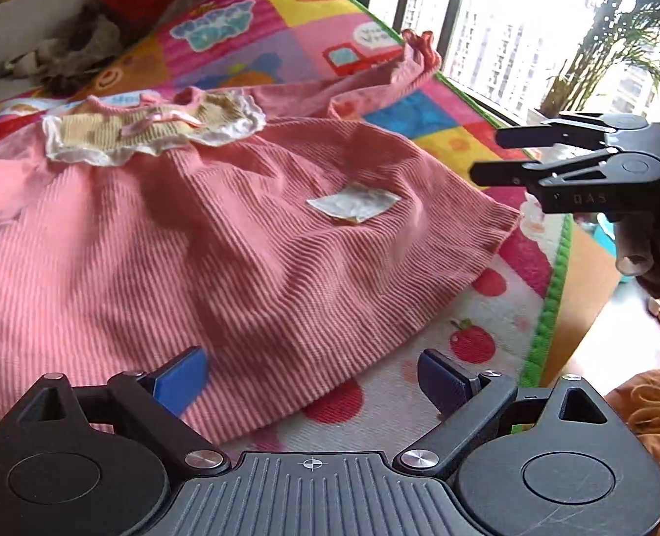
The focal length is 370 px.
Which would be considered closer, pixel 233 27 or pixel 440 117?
pixel 440 117

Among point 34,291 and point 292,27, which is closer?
point 34,291

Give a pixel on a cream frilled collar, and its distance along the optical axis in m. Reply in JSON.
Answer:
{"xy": [149, 130], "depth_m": 0.268}

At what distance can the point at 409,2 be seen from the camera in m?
2.582

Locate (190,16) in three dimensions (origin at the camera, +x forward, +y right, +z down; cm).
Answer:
(47.9, -23.1, -42.7)

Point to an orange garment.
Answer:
(653, 421)

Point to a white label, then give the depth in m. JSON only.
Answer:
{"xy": [355, 203], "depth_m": 0.249}

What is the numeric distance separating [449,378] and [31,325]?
0.567ft

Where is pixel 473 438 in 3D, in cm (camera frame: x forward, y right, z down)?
(6.7, 3.1, 3.6)

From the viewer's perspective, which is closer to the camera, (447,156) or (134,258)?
(134,258)

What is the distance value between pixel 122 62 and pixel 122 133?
308 millimetres

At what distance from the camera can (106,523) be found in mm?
37

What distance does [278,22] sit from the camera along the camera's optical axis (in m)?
0.468

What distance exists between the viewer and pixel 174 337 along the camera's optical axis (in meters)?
0.153

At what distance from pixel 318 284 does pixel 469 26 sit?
9.794ft

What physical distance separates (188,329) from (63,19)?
120.9cm

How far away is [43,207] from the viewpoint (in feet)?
0.547

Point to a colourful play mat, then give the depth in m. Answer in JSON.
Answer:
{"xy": [413, 411], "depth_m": 0.158}

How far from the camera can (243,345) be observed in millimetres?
155

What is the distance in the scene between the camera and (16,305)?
0.395 feet

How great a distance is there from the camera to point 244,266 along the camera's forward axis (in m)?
0.176
